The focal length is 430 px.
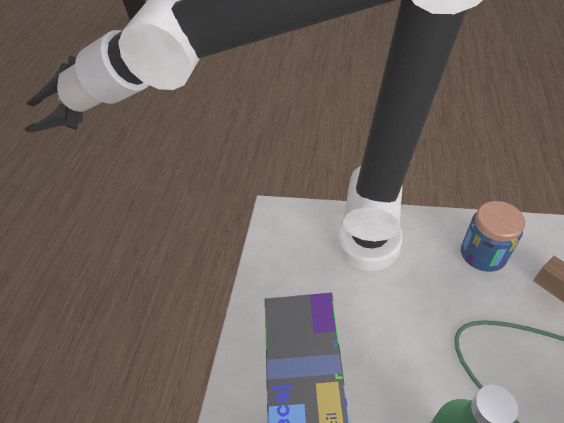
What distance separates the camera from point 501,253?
0.614 meters

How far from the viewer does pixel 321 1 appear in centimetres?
38.0

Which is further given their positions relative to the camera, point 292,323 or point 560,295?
point 560,295

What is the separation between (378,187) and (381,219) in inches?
2.01

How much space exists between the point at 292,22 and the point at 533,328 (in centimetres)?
51.1

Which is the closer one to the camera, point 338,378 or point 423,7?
point 338,378

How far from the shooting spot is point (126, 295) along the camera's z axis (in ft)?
5.159

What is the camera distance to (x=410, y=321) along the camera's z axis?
0.623 metres

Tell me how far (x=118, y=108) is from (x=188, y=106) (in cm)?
38.8

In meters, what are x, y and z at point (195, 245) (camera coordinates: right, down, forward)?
(-0.335, 0.133, 1.684)

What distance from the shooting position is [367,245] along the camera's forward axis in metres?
0.661

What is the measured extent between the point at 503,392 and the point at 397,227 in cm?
27.9

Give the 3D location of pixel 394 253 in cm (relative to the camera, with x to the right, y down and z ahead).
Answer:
(17.1, 6.4, 65.9)

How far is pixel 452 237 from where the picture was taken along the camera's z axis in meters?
0.704

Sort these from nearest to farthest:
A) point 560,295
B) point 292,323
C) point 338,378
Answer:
point 338,378, point 292,323, point 560,295

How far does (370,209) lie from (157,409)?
1.073 m

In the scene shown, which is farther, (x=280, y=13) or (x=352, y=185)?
(x=352, y=185)

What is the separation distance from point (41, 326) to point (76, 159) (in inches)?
33.73

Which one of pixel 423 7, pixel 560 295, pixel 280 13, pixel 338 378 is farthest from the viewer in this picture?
pixel 560 295

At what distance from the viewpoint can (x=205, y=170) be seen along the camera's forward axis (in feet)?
6.367

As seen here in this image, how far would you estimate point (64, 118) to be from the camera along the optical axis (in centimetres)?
56.6

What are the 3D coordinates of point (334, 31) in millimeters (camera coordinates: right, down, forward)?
(312, -1070, 2575)

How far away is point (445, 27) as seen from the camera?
382mm
